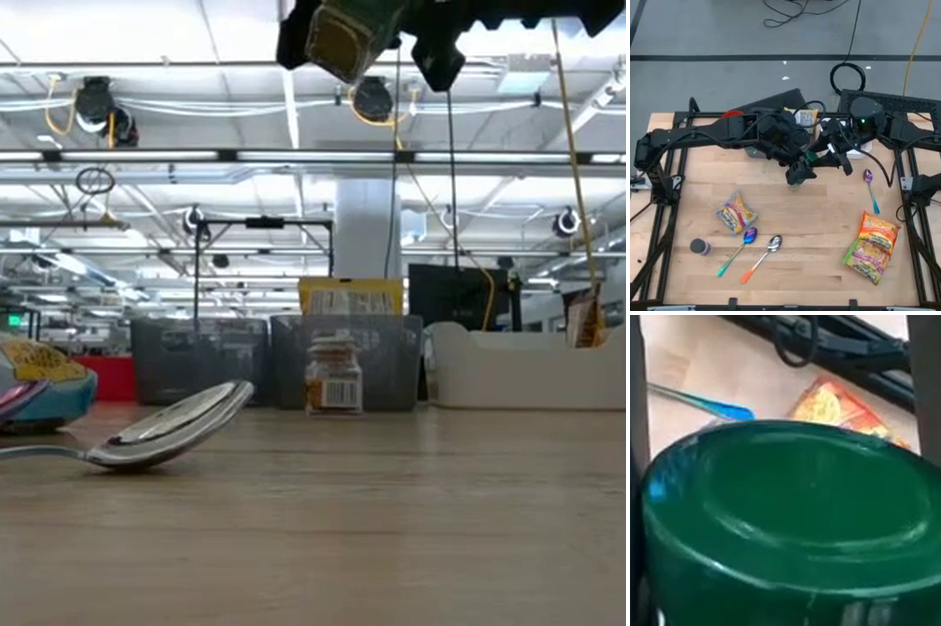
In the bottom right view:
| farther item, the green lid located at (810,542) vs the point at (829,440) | the point at (829,440) |
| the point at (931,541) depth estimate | 0.065 m |
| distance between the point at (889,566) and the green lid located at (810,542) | 0.009 m |
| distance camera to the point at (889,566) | 0.060 m |
